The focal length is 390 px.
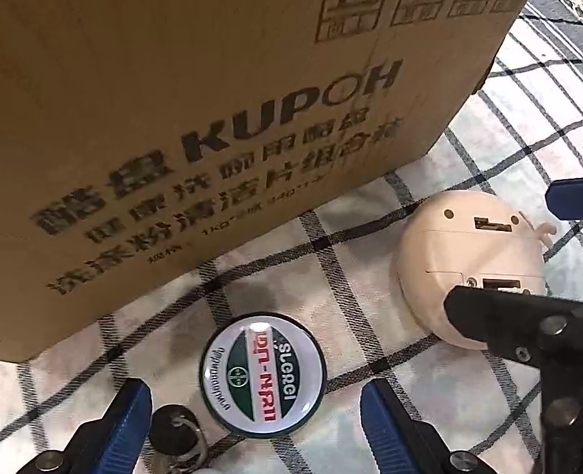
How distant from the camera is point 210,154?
92mm

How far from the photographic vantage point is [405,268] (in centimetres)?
15.2

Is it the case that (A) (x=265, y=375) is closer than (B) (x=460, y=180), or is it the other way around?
(A) (x=265, y=375)

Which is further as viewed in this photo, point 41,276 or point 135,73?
point 41,276

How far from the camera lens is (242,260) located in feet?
0.55

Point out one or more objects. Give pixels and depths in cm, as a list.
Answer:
- round green tin [261,374]: 13.3 cm
- toy [468,273]: 14.0 cm
- big cardboard box [109,97]: 5.8 cm

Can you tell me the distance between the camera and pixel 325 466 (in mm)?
138

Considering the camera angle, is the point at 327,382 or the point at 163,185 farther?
the point at 327,382

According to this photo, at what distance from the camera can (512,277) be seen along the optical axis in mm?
139

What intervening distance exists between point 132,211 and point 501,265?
0.14 m

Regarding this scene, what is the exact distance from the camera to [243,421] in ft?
0.42

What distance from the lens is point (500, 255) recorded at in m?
0.14

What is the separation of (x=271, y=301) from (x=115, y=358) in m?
0.07

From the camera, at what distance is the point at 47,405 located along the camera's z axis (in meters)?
0.14

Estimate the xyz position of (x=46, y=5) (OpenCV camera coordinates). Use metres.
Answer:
(-0.030, -0.032, 0.037)

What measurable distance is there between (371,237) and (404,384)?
0.07 metres

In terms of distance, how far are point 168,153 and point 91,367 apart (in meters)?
0.11

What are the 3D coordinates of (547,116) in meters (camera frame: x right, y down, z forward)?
(0.187, -0.093, 0.229)
